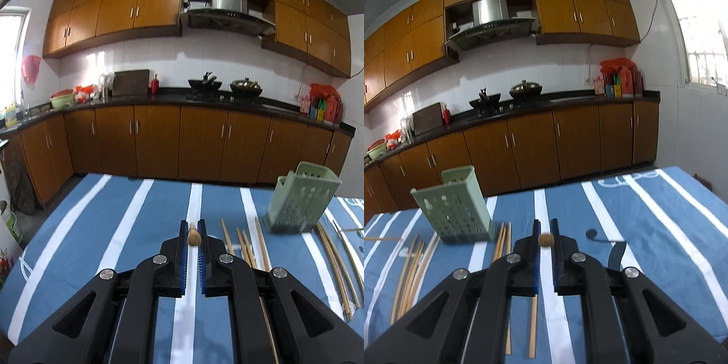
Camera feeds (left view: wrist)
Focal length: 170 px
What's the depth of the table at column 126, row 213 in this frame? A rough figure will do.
0.36 meters
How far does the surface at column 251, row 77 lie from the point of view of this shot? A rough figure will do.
1.54 meters
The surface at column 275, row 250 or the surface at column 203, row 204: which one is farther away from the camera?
the surface at column 203, row 204
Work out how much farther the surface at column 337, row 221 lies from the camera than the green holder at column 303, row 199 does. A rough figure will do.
0.07 meters
